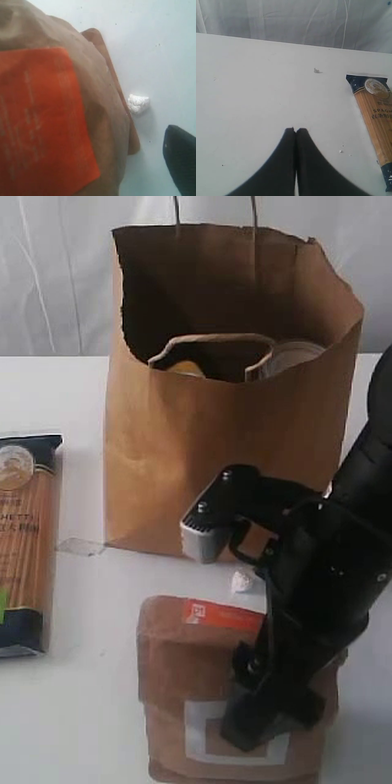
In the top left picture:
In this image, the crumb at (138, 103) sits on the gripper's right.
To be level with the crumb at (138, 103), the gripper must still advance 6.1 cm.
